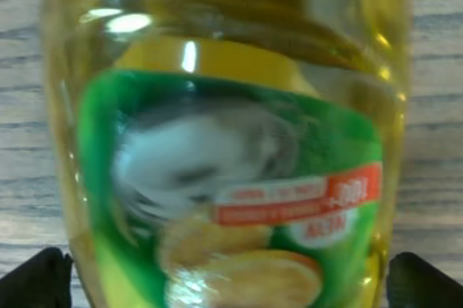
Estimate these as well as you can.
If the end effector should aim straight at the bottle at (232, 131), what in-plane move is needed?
Centering the claw on the bottle at (232, 131) means moving it 1 mm to the left and 38 mm up.
